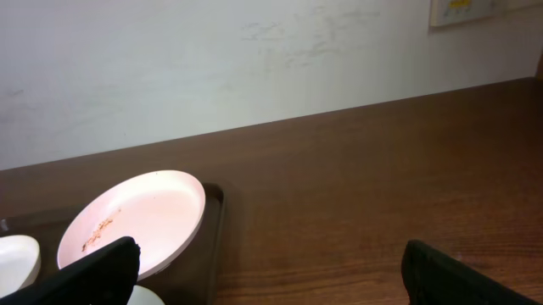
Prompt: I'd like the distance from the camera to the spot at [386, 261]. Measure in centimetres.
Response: About 26.9 centimetres from the camera.

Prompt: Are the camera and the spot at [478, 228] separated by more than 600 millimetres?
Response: no

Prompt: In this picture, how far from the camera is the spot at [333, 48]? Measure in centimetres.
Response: Approximately 54.7 centimetres.

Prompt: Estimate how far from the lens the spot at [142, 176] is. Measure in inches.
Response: It's roughly 16.7 inches from the lens.

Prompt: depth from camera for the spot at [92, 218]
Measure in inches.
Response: It's about 14.9 inches away.

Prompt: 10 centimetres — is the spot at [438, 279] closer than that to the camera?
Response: yes

